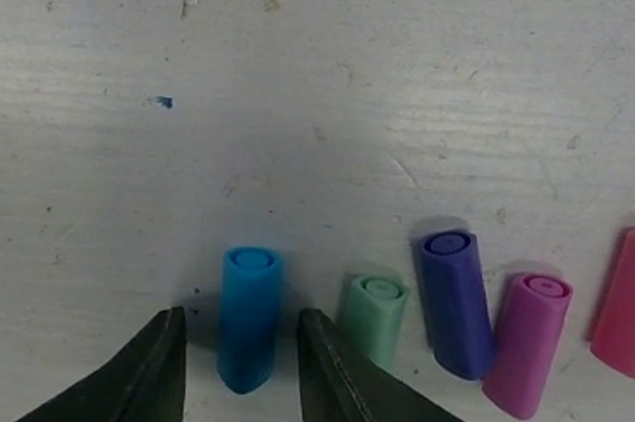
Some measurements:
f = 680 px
Which direction and how far sideways to align the fingertips with the blue cap seen at column 448, row 265? A rough figure will do. Right by 4cm
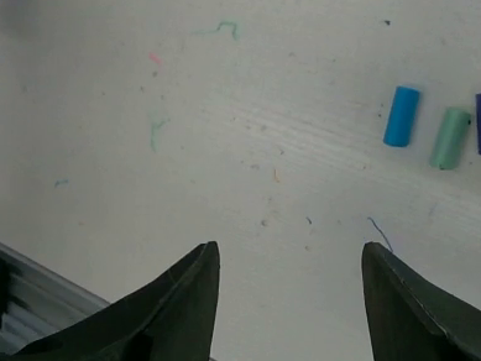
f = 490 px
Which direction and how far sideways to align the fingertips with the blue cap seen at column 406, row 98? A rough figure will do. Right by 6cm
